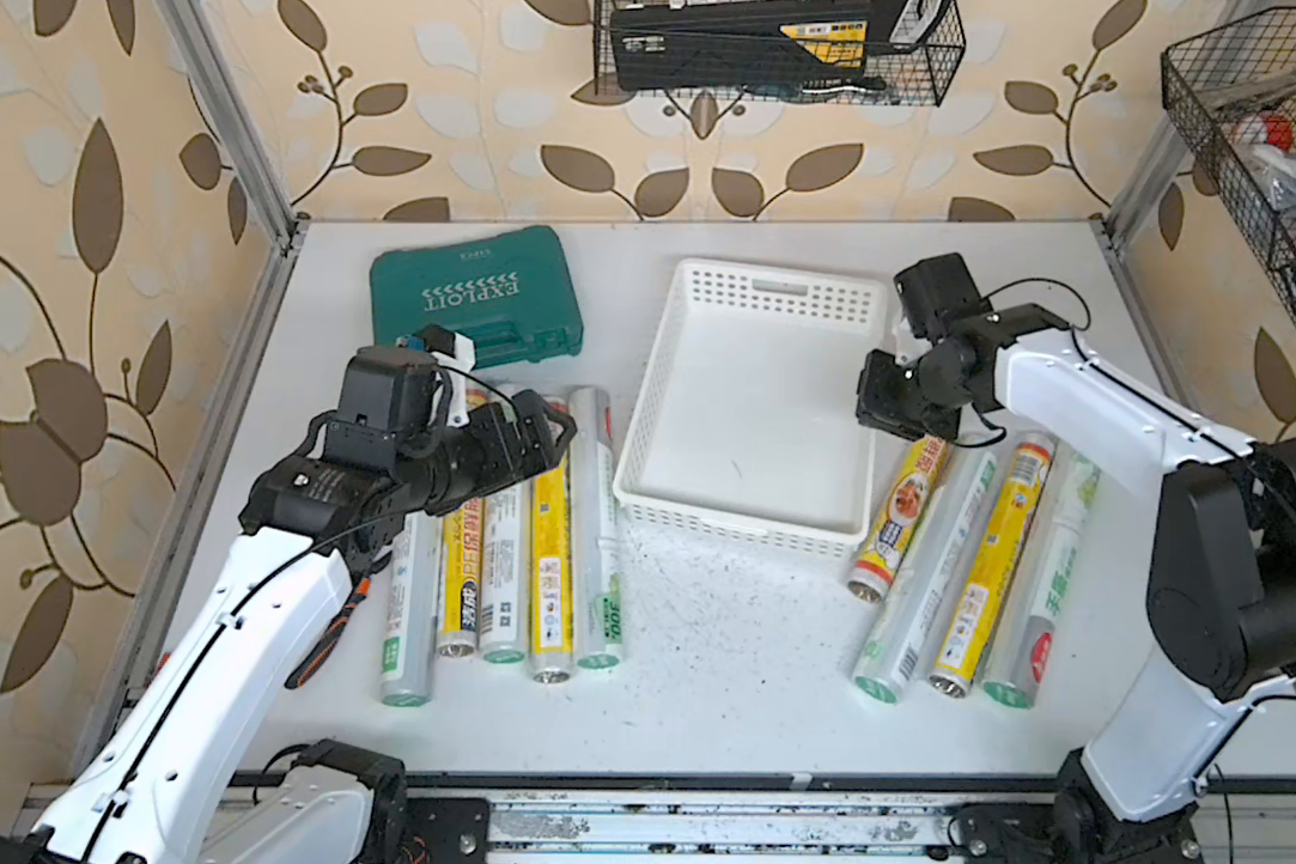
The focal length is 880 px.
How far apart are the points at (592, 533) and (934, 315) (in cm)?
40.5
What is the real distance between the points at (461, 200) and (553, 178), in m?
0.14
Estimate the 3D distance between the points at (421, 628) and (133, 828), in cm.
45.1
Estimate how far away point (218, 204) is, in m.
1.14
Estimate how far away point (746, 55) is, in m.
0.85
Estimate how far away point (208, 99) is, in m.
1.07
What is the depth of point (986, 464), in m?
0.95
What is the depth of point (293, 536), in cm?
51.9
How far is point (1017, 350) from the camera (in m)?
0.65
